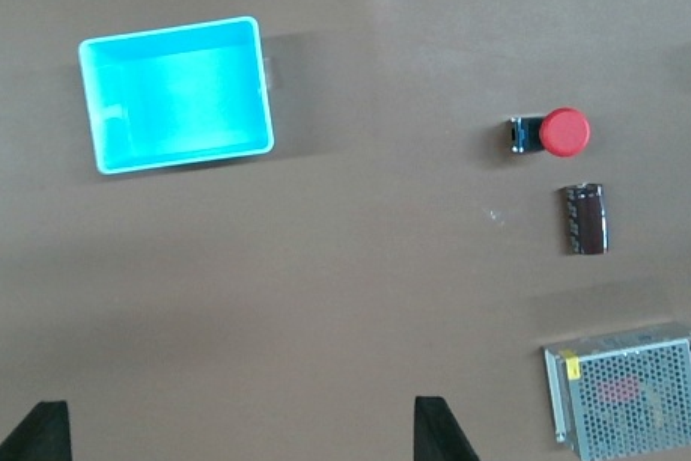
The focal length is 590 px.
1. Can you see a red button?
yep
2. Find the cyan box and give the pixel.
x=179, y=95
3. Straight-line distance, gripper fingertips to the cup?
no cup visible
